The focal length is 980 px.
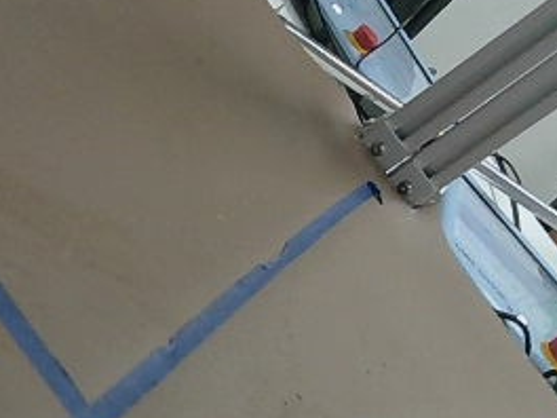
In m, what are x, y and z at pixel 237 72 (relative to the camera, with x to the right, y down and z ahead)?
(-0.024, -0.081, 0.581)

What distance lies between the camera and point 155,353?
374mm

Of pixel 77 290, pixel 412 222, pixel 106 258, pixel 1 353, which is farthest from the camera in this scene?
pixel 412 222

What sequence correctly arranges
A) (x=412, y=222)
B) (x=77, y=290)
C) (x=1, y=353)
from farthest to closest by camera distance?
1. (x=412, y=222)
2. (x=77, y=290)
3. (x=1, y=353)

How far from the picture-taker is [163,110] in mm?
486

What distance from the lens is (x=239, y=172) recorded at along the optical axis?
511 millimetres

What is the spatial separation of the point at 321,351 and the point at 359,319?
54 millimetres

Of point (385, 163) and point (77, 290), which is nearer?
point (77, 290)

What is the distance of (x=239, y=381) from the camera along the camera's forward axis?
0.41 metres

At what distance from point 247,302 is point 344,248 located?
0.407 ft

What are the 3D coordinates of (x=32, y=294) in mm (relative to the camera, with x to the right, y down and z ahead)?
(-83, 29, 342)

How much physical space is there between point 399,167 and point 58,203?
1.066ft

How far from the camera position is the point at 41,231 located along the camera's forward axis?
1.193ft

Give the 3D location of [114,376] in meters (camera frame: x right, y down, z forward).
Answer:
(-0.056, 0.058, 0.350)

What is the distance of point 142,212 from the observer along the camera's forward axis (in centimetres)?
42.1

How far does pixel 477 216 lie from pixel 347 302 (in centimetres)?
55.9

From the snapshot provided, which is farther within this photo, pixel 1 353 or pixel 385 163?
pixel 385 163

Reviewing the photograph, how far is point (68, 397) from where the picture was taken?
0.33 meters

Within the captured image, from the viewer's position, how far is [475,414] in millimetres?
564

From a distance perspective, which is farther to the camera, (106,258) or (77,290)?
(106,258)

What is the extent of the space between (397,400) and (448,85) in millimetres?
230

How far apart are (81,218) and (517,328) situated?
635 mm

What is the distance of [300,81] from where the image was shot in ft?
2.14
